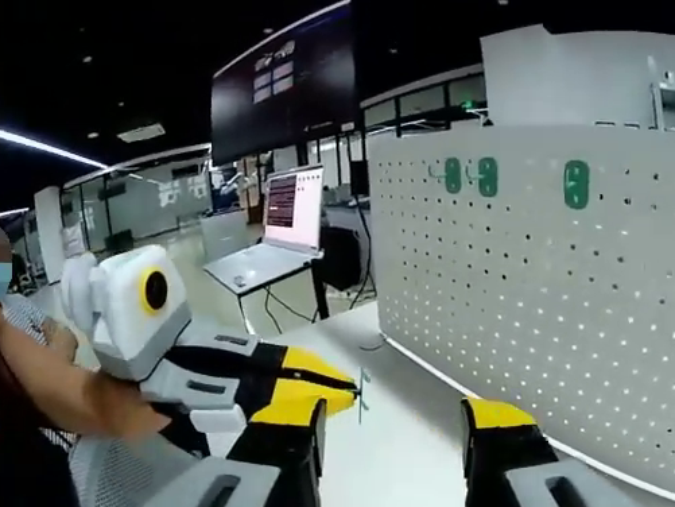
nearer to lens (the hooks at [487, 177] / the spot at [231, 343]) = The spot at [231, 343].
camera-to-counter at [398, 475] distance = 256 millimetres.
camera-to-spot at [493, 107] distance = 2295 millimetres.
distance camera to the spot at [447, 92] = 3387 millimetres.
